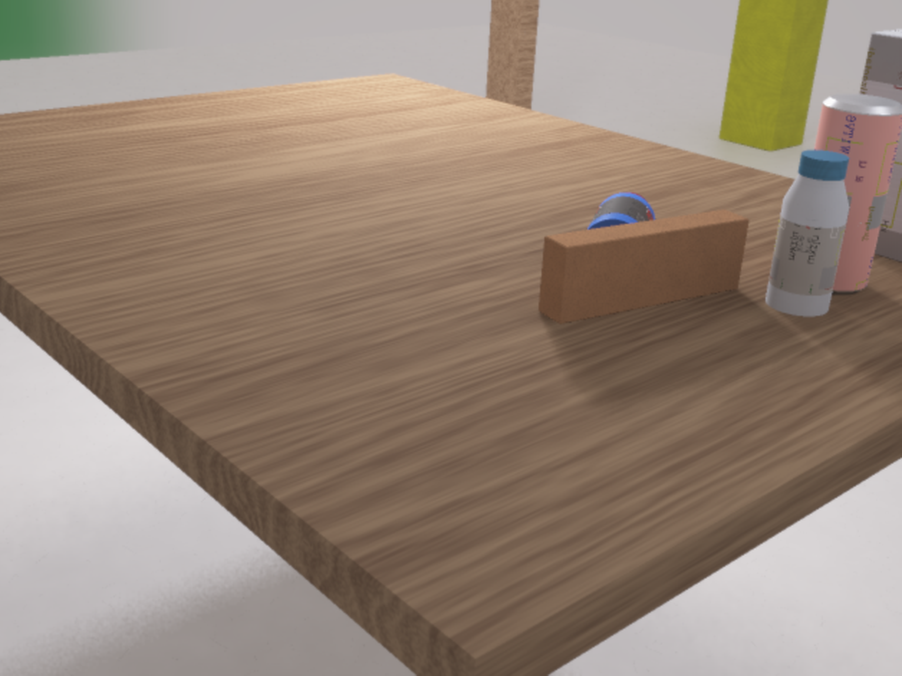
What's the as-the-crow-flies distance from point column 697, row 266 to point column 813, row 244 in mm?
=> 77 mm
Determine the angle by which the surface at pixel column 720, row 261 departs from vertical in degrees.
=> 0°
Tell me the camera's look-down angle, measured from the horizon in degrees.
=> 24°
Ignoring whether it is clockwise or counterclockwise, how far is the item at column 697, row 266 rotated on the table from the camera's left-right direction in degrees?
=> 30°
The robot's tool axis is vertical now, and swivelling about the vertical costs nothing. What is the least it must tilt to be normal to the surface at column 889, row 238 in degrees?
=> 90°
